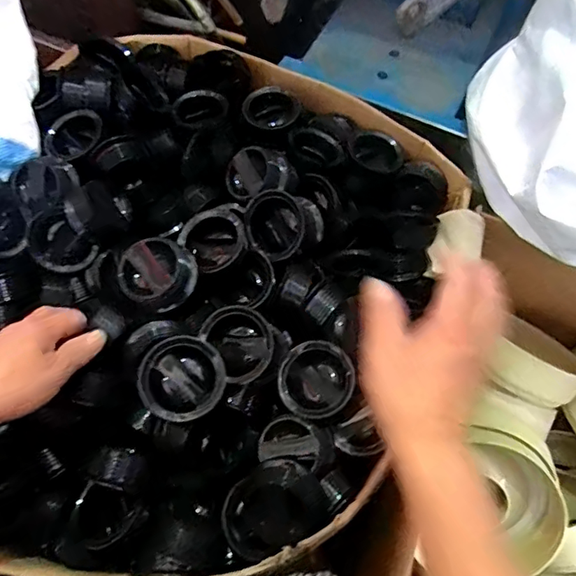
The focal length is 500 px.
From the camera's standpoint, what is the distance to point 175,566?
407mm

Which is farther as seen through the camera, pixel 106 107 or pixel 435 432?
pixel 106 107

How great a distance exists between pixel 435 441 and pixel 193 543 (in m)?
0.249

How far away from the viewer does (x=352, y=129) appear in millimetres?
604

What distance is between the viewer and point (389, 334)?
0.328 meters

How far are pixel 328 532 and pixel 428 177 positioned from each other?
0.396m

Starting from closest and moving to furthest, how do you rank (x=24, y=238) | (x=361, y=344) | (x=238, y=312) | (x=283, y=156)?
(x=361, y=344) < (x=238, y=312) < (x=24, y=238) < (x=283, y=156)

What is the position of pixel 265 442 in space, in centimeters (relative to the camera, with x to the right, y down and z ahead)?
(-2.0, 13.8, 44.5)

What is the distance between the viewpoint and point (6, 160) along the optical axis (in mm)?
561

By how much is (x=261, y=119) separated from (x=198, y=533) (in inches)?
17.94

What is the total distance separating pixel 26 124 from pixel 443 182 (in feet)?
1.568

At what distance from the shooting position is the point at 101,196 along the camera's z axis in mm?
543

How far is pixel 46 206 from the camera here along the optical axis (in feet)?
1.728

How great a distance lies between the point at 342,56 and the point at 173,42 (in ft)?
0.789

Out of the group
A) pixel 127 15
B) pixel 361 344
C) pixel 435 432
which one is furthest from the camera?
pixel 127 15

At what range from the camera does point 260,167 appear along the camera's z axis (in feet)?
1.799

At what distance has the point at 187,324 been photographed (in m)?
0.468

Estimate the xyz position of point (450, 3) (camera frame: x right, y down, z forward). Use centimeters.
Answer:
(20.6, -36.1, 63.5)

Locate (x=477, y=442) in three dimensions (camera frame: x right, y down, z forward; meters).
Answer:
(0.186, 0.152, 0.489)

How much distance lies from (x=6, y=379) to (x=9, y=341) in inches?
1.49

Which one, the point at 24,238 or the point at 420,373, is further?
the point at 24,238

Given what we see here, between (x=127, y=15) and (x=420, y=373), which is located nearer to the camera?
(x=420, y=373)

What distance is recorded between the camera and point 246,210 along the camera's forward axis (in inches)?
19.99
